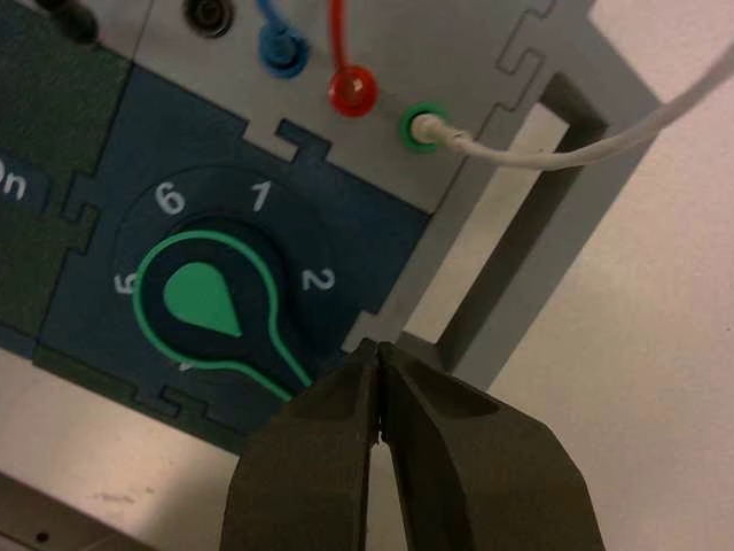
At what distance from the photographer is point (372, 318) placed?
16.2cm

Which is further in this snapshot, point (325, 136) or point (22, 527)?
point (22, 527)

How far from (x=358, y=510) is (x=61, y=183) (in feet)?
0.449

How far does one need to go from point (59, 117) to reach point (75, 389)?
0.179 metres

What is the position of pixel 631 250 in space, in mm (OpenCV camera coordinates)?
(132, -12, 249)

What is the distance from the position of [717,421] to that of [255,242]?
279 mm

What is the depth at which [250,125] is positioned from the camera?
0.470ft

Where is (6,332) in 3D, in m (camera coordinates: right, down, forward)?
(-0.125, 0.020, 0.162)

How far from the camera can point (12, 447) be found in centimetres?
27.4

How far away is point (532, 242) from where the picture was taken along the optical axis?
6.22 inches

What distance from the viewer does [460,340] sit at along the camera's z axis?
0.174 metres

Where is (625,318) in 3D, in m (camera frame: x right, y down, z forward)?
(0.135, 0.023, 0.259)

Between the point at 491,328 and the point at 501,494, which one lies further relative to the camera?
the point at 491,328

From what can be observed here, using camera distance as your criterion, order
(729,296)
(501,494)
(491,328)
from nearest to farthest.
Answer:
(501,494) → (491,328) → (729,296)

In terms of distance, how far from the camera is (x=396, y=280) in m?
0.158

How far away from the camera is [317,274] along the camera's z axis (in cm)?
15.7

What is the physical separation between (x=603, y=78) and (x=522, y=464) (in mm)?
118

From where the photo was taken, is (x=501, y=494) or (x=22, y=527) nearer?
(x=501, y=494)

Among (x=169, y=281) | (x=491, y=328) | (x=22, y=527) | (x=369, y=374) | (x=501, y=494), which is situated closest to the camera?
(x=501, y=494)

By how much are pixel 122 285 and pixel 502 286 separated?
0.126m

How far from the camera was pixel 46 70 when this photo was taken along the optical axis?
0.138 m

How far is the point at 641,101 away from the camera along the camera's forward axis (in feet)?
0.473

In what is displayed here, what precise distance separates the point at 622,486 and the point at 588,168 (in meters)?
0.225
